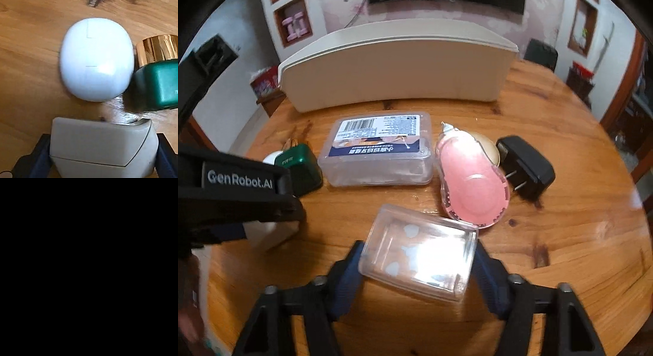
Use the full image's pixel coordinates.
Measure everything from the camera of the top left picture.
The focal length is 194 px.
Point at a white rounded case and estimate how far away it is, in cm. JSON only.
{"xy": [96, 60], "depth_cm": 10.5}
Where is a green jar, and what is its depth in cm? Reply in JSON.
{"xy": [169, 81], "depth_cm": 9.5}
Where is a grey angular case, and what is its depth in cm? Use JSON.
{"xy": [101, 154], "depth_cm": 9.5}
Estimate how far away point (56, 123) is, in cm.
10.0
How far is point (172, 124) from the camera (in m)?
0.127
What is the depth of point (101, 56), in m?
0.105
